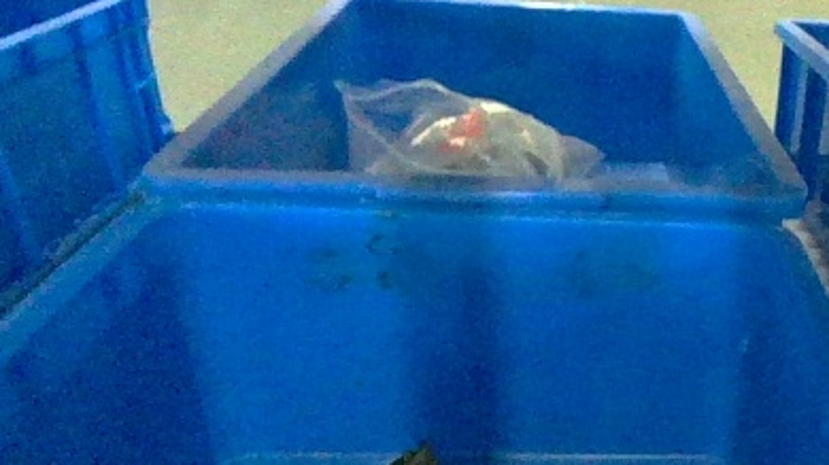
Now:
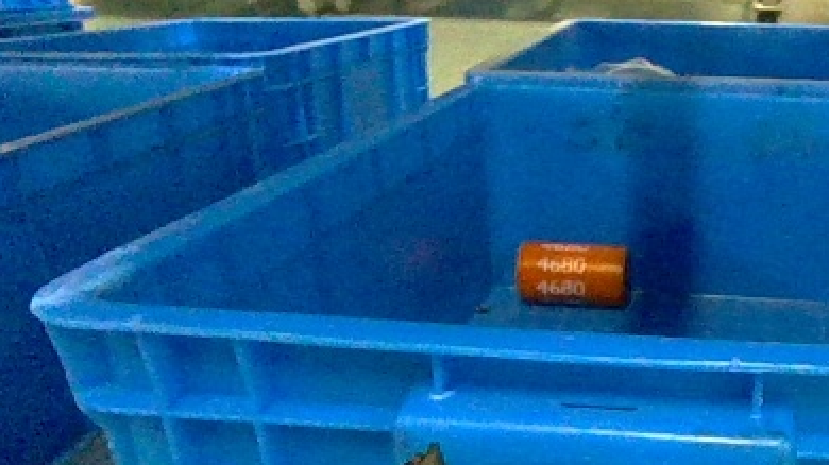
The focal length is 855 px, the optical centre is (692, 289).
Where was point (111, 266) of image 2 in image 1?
out of view
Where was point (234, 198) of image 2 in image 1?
out of view
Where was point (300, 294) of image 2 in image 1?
out of view
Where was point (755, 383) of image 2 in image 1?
out of view
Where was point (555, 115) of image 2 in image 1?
[285, 246]
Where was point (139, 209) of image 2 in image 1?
out of view
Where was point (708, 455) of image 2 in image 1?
out of view
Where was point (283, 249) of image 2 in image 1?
out of view
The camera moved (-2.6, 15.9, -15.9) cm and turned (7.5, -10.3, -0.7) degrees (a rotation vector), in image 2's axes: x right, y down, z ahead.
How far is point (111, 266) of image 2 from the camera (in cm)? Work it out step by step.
Same point in image 1: out of view, so can't triangulate
Depth by eye: about 25.6 cm
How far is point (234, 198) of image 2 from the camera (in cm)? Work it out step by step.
Same point in image 1: out of view, so can't triangulate
Depth by eye: about 32.7 cm
